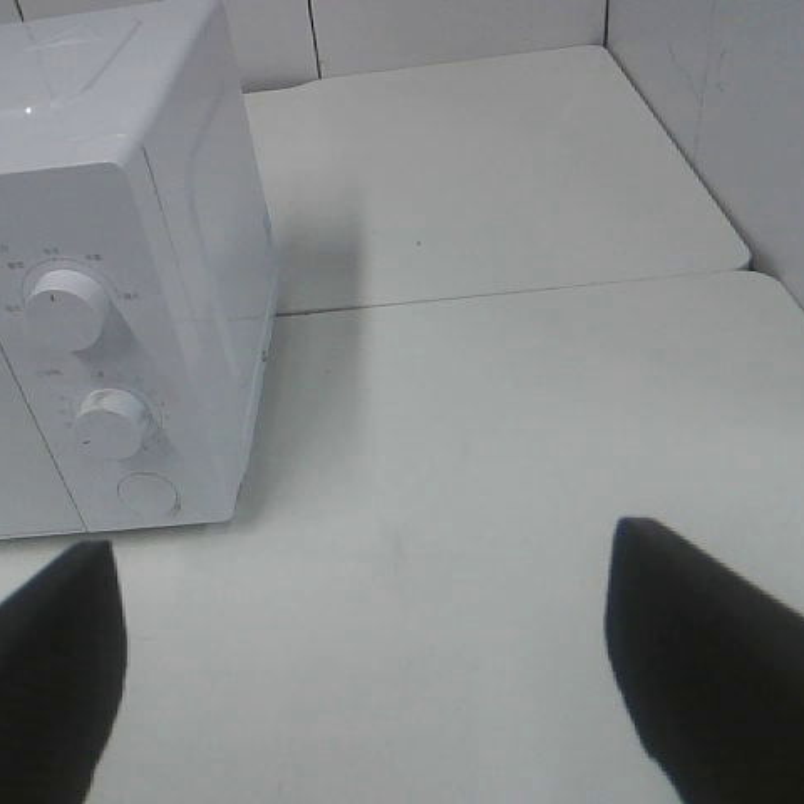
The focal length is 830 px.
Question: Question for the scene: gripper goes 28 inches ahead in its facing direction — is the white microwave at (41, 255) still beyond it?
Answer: no

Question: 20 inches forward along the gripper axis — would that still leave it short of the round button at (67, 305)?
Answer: no

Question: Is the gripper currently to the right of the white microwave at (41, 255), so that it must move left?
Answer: yes

